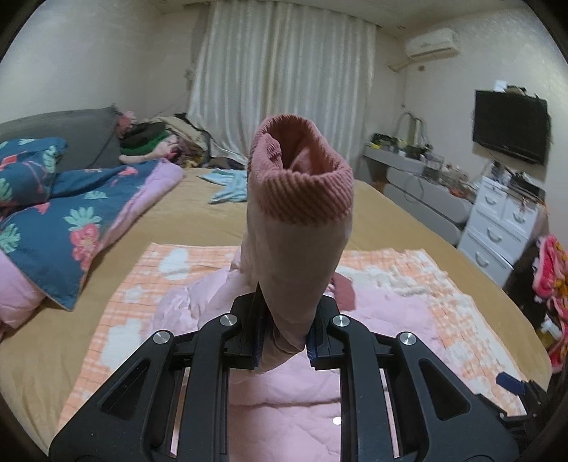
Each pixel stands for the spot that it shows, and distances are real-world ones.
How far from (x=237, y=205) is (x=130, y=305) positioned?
0.663 meters

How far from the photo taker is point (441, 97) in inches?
64.11

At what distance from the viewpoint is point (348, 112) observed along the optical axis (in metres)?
2.439

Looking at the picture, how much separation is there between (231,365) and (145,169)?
1.266 meters

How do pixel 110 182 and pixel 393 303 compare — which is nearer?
pixel 393 303

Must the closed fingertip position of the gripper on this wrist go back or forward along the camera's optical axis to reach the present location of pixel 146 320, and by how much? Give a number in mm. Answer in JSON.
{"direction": "forward", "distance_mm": 250}

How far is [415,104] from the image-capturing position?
2.079 m

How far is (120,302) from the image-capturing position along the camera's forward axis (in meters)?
0.404

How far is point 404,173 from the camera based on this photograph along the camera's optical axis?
191.6cm

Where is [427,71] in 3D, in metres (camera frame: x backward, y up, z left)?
(-1.710, 1.878, -1.745)

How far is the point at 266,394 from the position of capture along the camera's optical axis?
23.8cm

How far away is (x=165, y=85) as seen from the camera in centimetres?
206.0

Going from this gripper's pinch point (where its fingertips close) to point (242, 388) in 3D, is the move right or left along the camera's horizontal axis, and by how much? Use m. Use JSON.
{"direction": "left", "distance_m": 0.057}

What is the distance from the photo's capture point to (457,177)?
4.869ft

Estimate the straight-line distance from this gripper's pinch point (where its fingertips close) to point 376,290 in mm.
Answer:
470

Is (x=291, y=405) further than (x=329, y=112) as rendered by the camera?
No

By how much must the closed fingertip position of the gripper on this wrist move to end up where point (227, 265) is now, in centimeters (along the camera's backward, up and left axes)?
(-45.9, -7.2, 15.5)

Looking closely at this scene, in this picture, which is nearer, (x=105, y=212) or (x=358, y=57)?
(x=105, y=212)

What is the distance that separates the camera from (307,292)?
0.202 ft

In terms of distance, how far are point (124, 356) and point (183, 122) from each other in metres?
2.338

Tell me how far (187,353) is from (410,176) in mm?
2232

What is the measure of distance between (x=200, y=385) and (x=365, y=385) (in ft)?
0.148

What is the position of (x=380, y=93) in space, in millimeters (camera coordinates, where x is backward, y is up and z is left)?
(-2399, 1823, -1331)

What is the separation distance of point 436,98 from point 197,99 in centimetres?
276.5

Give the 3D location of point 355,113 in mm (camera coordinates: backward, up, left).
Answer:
(-2451, 1457, -927)

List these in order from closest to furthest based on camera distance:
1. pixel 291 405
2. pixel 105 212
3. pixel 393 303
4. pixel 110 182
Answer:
1. pixel 291 405
2. pixel 393 303
3. pixel 105 212
4. pixel 110 182

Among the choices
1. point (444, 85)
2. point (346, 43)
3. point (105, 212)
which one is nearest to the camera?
point (105, 212)
